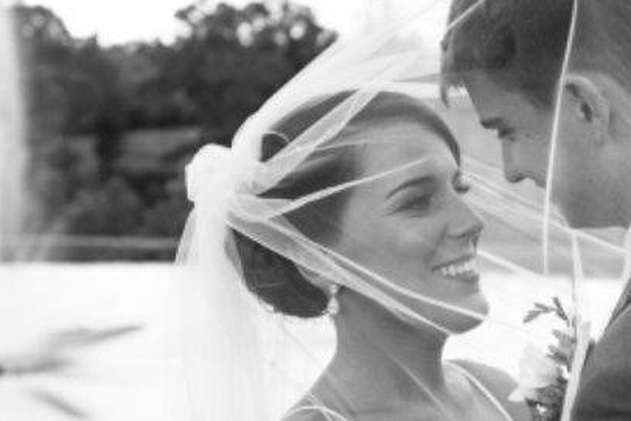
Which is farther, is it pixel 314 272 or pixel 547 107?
pixel 314 272

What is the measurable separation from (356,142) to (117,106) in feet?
93.2

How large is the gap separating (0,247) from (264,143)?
2682cm

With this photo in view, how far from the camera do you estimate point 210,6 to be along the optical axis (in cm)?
2829

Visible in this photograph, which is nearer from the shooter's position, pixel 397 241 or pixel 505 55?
pixel 505 55

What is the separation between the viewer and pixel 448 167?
2803 mm

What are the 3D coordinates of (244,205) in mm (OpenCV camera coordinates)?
(-114, -7, 2868)

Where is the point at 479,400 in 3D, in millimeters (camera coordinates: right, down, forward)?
(284, 329, 3036)

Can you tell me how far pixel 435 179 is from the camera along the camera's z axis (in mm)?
2793

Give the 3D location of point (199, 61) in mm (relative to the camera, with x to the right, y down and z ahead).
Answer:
(-1775, -2302, 27498)

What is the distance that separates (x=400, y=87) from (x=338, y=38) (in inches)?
7.7

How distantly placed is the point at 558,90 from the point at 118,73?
2991 centimetres

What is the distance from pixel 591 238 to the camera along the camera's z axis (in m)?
3.41

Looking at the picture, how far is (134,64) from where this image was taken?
31705 millimetres

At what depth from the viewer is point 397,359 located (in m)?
2.85

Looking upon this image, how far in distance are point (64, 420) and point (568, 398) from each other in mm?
15132

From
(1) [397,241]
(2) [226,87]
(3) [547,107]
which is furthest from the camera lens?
(2) [226,87]

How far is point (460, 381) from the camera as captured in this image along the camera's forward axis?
3063 millimetres

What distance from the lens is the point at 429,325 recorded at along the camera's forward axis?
9.12ft

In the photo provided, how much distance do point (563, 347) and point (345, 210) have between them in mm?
422

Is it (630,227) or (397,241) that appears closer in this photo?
(630,227)

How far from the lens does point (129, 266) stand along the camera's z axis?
27.8 meters

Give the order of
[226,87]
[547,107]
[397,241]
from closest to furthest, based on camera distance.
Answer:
[547,107]
[397,241]
[226,87]
